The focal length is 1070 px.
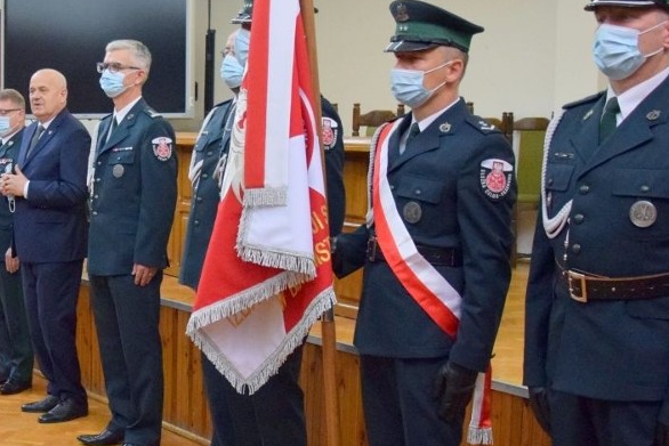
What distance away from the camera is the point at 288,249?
251 cm

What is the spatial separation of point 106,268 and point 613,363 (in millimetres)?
2461

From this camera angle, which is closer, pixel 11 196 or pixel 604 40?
pixel 604 40

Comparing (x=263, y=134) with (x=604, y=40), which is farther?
(x=263, y=134)

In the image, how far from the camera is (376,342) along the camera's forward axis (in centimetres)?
258

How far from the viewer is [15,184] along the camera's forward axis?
4522 millimetres

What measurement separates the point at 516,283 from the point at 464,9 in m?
2.63

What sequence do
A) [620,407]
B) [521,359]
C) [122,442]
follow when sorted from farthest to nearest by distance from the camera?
[122,442] > [521,359] > [620,407]

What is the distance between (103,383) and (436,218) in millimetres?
3082

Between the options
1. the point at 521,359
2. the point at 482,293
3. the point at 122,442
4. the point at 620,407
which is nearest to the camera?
the point at 620,407

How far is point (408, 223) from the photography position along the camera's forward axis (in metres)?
2.56

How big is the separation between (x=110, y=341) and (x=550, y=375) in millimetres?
2501

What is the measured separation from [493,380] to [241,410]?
0.78 meters

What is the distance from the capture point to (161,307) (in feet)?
15.6

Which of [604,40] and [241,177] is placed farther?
[241,177]

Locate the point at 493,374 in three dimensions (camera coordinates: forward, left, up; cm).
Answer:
(338, -51, -48)

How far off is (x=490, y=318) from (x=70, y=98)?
7.20m

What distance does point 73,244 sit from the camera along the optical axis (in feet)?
15.0

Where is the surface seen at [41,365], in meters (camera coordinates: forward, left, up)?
(4.98, 1.35, -0.66)

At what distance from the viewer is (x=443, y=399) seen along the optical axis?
2471 mm

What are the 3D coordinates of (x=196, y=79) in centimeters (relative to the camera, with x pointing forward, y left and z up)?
(1111, 143, 149)

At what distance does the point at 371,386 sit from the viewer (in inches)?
105

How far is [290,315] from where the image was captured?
2758 millimetres
